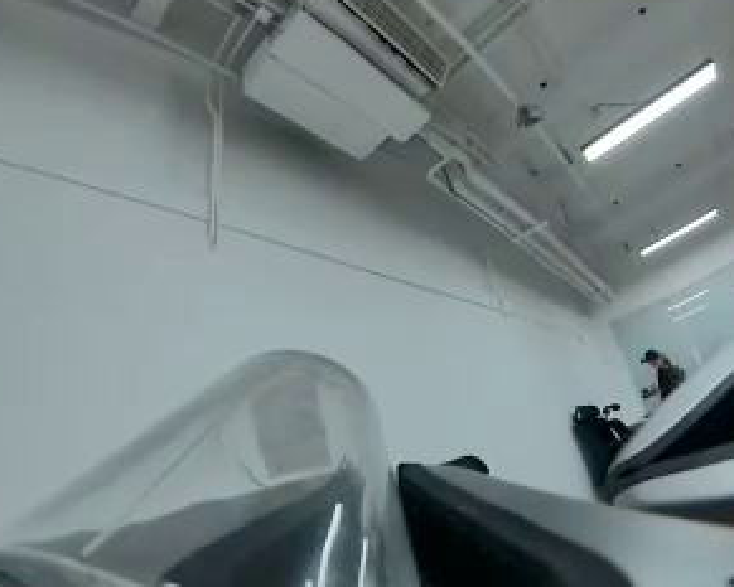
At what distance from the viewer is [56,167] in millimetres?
1057

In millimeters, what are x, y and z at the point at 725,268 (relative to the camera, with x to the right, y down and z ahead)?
(4234, -292, 3523)

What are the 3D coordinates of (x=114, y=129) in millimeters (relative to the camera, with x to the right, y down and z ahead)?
(-988, -641, 1271)

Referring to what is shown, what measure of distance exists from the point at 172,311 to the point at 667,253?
17.536 ft

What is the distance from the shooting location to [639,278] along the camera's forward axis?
14.343 feet

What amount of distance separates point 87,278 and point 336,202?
1.31 meters

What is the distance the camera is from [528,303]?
3.27m

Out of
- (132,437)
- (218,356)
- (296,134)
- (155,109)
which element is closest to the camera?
(132,437)

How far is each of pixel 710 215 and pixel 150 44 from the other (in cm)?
541.4

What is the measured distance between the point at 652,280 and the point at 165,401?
5.35 metres

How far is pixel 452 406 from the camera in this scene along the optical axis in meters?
1.94

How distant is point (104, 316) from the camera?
1005 millimetres

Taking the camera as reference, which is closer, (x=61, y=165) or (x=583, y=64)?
(x=61, y=165)

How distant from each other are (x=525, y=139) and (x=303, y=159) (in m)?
1.94

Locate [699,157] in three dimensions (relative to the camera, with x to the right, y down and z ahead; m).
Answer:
(3.347, -1.371, 2.990)

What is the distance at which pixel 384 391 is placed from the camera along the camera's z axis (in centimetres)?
166.0

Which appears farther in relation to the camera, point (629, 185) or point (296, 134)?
point (629, 185)

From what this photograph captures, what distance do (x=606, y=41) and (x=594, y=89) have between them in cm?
40.3

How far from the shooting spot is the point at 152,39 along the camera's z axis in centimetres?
146.3

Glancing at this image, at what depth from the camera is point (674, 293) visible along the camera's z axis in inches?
157.29

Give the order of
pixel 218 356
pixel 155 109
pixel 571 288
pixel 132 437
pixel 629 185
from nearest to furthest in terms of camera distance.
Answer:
pixel 132 437 → pixel 218 356 → pixel 155 109 → pixel 629 185 → pixel 571 288

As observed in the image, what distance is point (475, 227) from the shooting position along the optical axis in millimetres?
3204

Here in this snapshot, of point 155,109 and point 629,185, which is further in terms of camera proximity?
point 629,185
